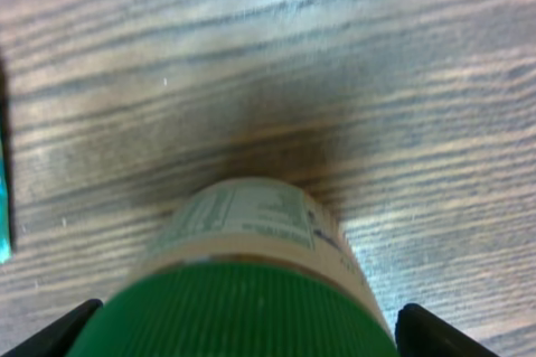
I want to know how far the green-lidded jar near [287, 317] is from the camera. In centimetres, please. Just the number.
5.7
Is the green-lidded jar near [287, 317] left or right of the gripper, and by how much, in centimetres?
right by 0.4
Which way, up or down in the wrist camera picture, should the jaws move so they point straight at the green-lidded jar near [287, 317]?
up
